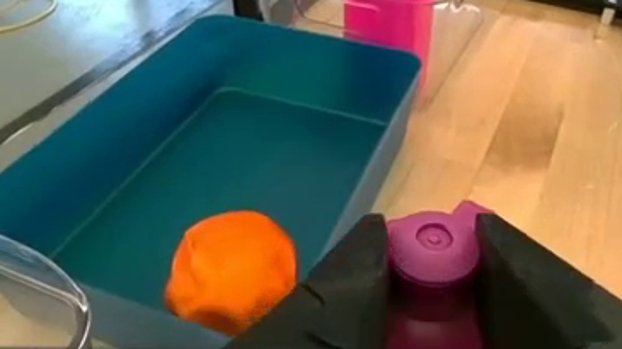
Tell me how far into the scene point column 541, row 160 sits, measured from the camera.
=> roughly 15.8 inches
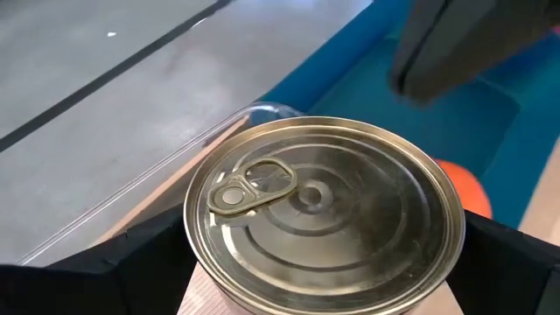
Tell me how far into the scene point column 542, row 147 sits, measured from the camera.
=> roughly 9.3 inches
